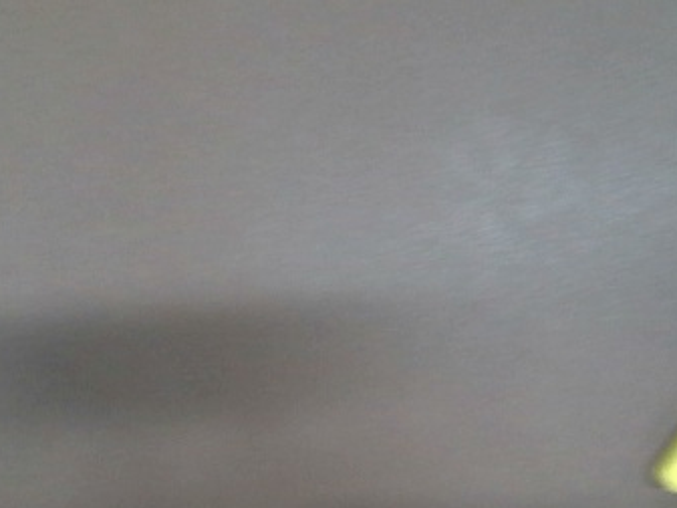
The estimated depth of the point at (246,315) from the camera is 211 millimeters.
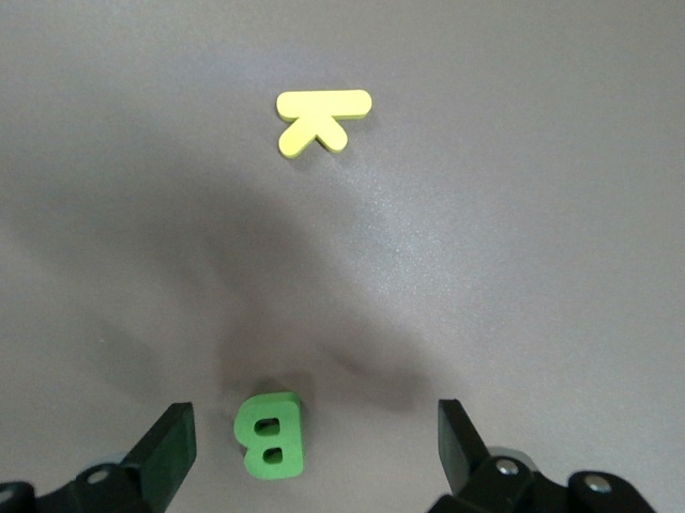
The estimated depth of the point at (192,181) from the camera is 149 millimeters.
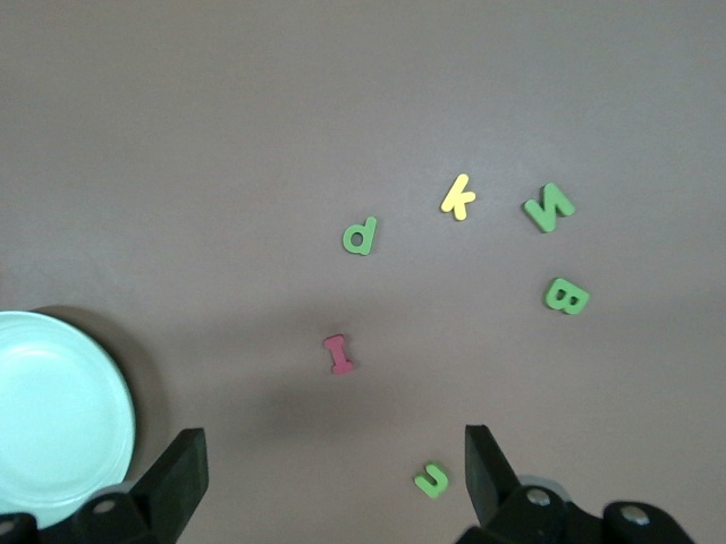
The estimated depth of the point at (673,331) from the camera is 362 millimeters.
